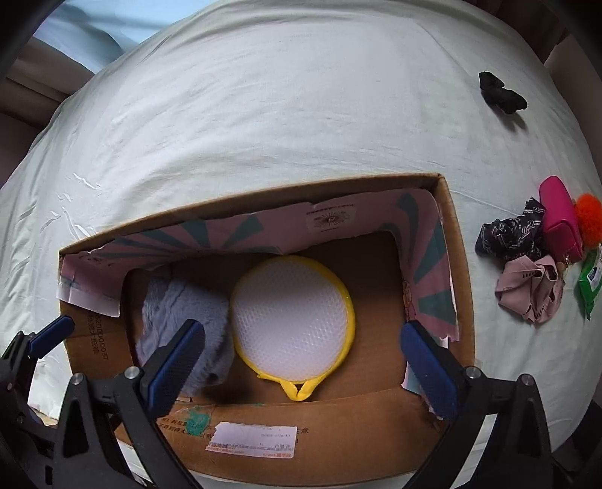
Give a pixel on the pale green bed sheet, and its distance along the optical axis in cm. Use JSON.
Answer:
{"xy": [263, 113], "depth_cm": 21.3}

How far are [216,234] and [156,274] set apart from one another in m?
0.117

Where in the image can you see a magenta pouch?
(561, 220)

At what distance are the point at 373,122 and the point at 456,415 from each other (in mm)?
238

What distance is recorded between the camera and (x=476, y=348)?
6.21 inches

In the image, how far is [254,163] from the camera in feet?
0.680

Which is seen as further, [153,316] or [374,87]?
[374,87]

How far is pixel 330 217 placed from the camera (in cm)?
13.1

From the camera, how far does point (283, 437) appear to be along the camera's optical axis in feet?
0.406

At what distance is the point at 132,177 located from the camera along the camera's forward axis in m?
0.230

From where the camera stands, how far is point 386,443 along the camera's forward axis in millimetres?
101

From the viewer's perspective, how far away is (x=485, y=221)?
0.169 metres

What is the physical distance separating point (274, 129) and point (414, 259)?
0.179 metres

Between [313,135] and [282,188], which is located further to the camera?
[313,135]

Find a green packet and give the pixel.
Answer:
(593, 280)

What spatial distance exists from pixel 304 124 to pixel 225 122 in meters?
0.092

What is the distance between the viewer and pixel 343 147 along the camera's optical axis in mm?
197

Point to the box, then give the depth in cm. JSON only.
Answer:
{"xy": [327, 440], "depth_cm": 11.6}

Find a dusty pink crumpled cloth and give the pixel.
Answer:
[531,290]

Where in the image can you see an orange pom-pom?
(589,222)

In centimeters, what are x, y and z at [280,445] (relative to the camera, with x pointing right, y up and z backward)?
(-1.4, -12.7, -11.5)

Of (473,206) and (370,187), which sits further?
(473,206)

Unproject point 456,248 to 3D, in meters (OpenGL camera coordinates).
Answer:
(0.071, 0.004, -0.089)
